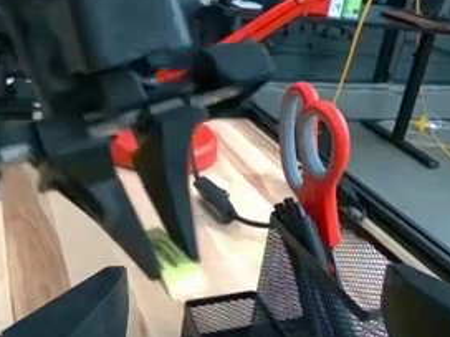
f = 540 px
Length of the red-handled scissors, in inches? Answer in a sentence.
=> It measures roughly 3.4 in.
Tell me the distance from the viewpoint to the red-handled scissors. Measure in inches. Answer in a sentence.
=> That's 13.7 in.
